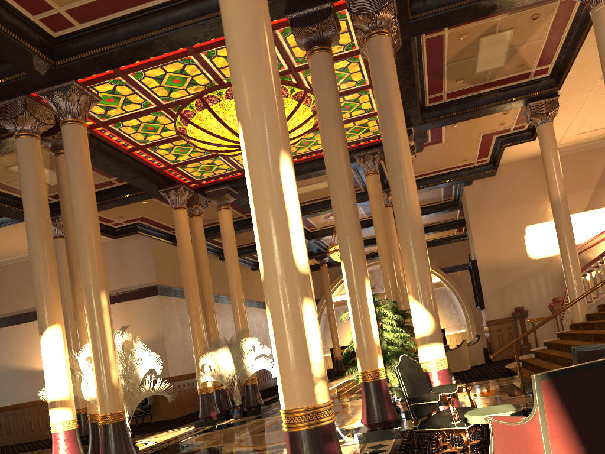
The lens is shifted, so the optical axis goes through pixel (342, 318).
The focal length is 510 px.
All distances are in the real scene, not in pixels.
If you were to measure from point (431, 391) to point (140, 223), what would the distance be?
1325 cm

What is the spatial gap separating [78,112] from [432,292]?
603 centimetres

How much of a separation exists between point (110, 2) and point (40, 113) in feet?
7.77

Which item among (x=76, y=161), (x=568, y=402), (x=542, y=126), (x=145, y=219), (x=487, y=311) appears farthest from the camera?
(x=487, y=311)

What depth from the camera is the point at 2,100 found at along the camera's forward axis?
7793mm

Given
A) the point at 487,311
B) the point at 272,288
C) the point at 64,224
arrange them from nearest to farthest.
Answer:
the point at 272,288, the point at 64,224, the point at 487,311

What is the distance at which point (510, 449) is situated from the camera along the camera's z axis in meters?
3.33

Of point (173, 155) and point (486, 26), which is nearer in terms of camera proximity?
point (486, 26)

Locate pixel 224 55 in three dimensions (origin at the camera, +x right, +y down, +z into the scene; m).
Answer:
(-1.94, -4.18, 8.16)

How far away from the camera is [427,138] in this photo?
13090 millimetres

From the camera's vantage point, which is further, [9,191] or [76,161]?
[9,191]

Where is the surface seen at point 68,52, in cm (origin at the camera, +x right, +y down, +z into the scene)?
(-391, -374, 722)

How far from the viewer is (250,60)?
140 inches

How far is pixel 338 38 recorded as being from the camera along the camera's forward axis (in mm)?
7358

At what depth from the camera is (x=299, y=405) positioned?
135 inches

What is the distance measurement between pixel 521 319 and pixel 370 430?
11.0 metres

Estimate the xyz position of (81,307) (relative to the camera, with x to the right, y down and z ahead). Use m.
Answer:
(-4.37, -0.18, 8.57)

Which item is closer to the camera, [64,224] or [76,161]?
[76,161]

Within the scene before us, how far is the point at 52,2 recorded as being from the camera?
6468 millimetres

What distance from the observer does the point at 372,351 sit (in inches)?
268

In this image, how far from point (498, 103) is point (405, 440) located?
8.19 metres

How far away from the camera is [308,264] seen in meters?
3.61

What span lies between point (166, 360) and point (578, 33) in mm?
13794
